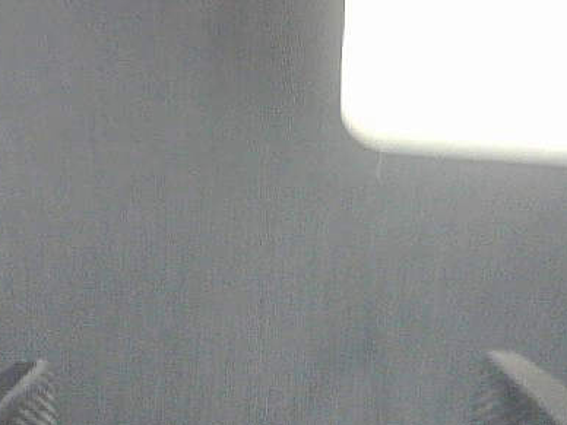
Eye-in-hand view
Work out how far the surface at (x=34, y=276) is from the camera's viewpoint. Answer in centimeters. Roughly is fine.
About 41 centimeters

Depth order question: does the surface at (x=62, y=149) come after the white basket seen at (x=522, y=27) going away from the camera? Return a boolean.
True

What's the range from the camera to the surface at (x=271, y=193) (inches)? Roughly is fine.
About 18 inches

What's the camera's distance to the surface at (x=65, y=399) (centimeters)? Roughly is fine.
About 37 centimeters

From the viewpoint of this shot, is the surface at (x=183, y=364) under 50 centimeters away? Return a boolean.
True

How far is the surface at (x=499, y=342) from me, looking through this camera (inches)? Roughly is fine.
About 16 inches

